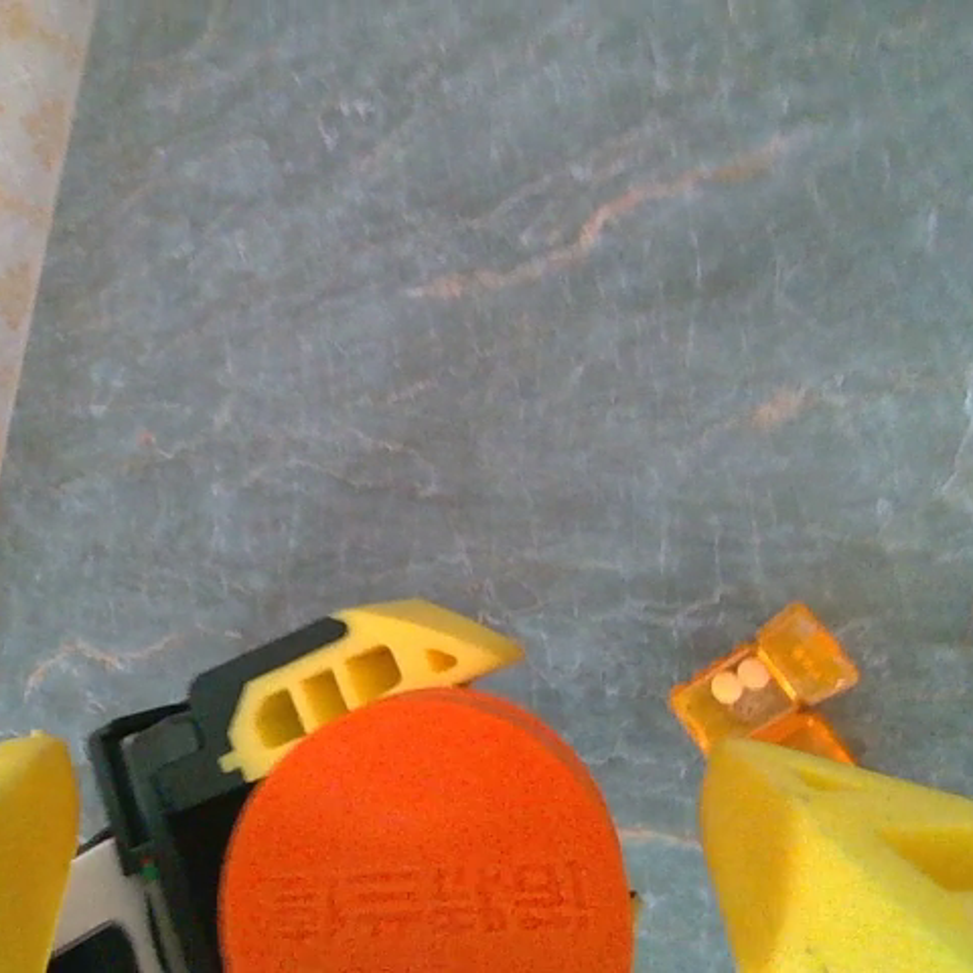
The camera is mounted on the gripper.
[INFO] sideways and up-down TCP shift to the orange lid (millimeters; positive means right and up): (+5, -5)
[INFO] the orange lid range from camera (millimeters): 92
